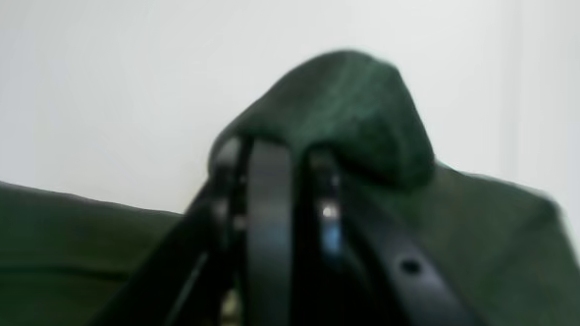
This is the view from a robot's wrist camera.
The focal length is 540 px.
Prompt: table visible?
Response: yes

